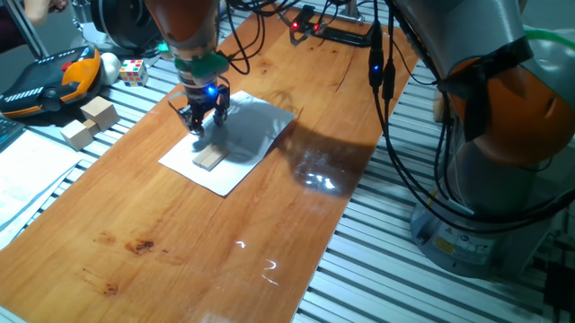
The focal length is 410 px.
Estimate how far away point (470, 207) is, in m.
0.670
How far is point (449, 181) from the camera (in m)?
0.696
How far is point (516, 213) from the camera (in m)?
0.655
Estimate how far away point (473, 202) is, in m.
0.665
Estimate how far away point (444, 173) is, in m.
0.712
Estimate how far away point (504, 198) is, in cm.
64.9
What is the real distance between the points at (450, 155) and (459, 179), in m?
0.051
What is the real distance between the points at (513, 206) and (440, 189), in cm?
11.4
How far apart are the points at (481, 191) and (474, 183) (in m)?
0.016
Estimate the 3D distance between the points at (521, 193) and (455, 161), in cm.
11.0
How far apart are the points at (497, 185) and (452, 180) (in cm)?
6.8
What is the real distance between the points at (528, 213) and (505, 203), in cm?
5.0
